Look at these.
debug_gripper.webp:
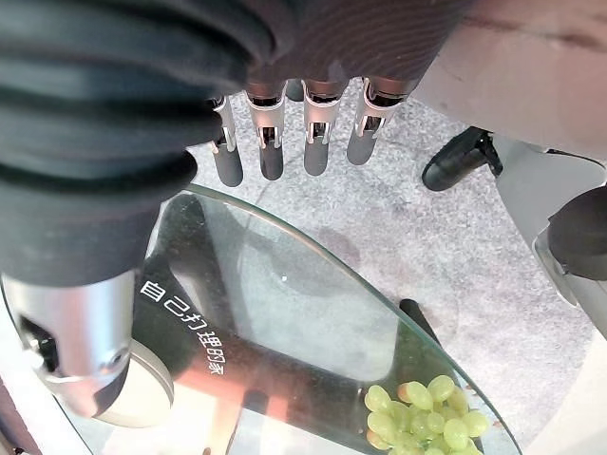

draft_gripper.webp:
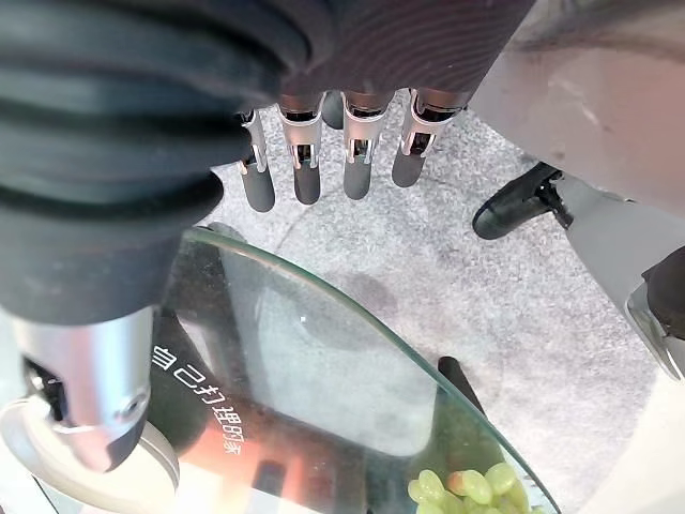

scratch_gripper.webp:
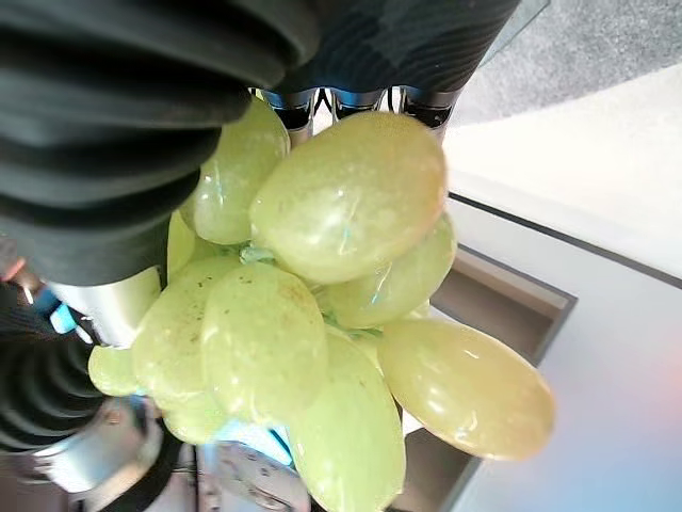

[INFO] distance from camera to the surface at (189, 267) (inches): 3.6
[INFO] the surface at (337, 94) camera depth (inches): 3.5
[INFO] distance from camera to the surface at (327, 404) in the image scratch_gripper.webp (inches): 3.2
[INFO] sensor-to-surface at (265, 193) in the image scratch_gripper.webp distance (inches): 3.3
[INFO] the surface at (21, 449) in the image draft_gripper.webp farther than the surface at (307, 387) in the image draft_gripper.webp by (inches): 2.3
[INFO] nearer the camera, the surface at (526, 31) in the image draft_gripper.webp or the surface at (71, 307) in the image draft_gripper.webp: surface at (71, 307) in the image draft_gripper.webp
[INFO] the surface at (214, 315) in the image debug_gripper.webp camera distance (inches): 12.6
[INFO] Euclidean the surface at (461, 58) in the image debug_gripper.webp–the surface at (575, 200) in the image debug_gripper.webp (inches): 10.1
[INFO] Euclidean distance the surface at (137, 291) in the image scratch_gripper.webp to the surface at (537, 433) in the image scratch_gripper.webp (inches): 4.0
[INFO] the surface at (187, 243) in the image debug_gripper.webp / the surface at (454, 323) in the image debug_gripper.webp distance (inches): 30.7
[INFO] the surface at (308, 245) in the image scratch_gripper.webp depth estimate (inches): 3.0
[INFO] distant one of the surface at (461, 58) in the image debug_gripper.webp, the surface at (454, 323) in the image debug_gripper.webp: surface at (454, 323) in the image debug_gripper.webp
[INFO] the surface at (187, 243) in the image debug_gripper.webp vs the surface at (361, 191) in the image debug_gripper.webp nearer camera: surface at (187, 243) in the image debug_gripper.webp
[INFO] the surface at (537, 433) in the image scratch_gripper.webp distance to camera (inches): 3.2
